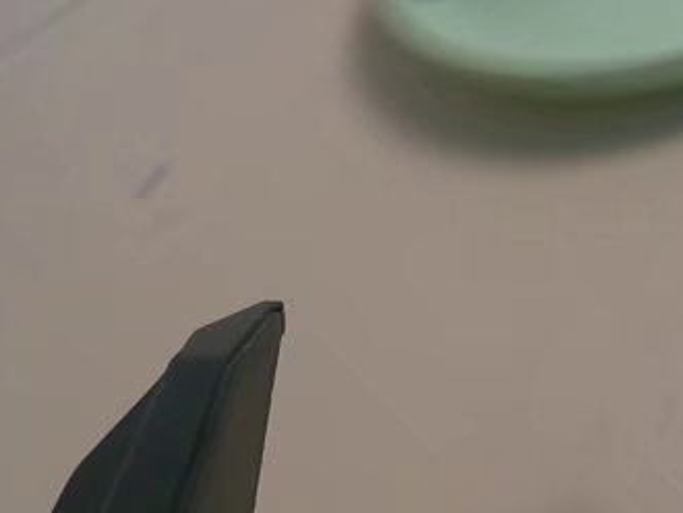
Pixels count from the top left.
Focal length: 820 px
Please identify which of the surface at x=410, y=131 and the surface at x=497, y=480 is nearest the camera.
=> the surface at x=497, y=480
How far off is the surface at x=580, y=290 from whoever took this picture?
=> 200 millimetres
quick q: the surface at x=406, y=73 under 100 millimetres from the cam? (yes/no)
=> no
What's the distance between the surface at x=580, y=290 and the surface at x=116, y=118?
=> 230 millimetres
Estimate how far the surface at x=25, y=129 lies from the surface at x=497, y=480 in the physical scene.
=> 292 millimetres
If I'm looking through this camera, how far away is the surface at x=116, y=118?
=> 359 millimetres
